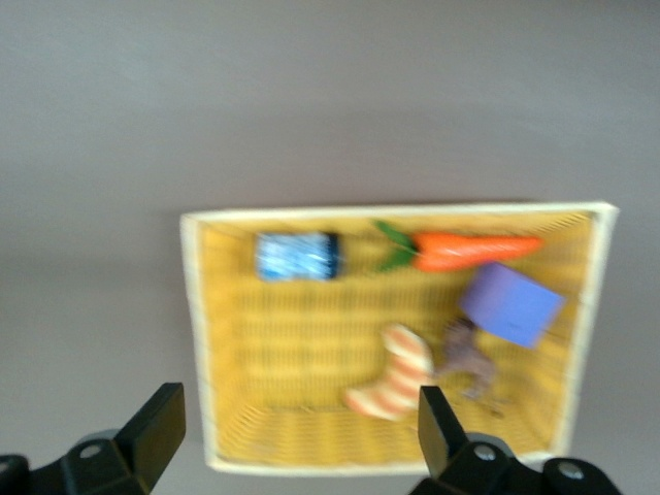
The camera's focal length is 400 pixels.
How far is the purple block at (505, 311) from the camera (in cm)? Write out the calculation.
Physical span ≈ 6.4 cm
Edge pixels: (493, 334), (526, 277)
Apparent span = √((526 − 493)² + (334 − 277)²) = 66 px
Depth = focal length × physical span ÷ apparent span = 400 × 6.4 ÷ 66 = 38.8 cm
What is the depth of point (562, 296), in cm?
41.4
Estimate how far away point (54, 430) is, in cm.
45.6
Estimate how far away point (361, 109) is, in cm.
38.6
